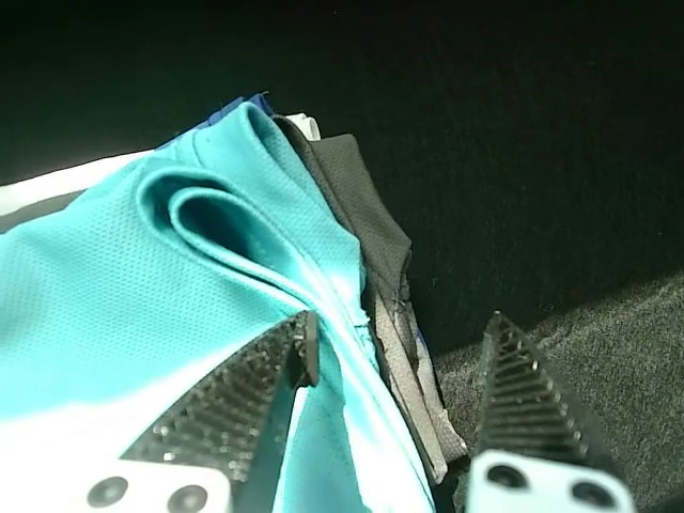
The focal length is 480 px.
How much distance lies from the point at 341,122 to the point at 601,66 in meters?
0.141

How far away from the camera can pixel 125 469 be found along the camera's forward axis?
7.7 cm

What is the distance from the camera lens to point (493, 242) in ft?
0.748

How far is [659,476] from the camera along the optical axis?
228mm

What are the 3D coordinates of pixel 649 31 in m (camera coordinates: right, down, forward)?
(0.167, -0.118, 0.259)

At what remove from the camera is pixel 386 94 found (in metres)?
0.232

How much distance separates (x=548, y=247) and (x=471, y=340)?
0.195 ft

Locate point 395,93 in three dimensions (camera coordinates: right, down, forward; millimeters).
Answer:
(28, -76, 233)

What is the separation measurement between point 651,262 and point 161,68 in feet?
0.820

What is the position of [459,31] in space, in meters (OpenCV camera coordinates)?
(0.061, -0.109, 0.243)

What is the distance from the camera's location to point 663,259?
0.241 metres

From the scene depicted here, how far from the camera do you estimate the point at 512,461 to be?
7.9 cm

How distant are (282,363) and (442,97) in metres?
0.173

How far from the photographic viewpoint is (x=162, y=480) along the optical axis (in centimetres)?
7.5

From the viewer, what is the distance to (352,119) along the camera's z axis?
22.8cm

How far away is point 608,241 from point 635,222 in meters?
0.018

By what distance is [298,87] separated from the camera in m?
0.227

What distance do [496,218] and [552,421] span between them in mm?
151
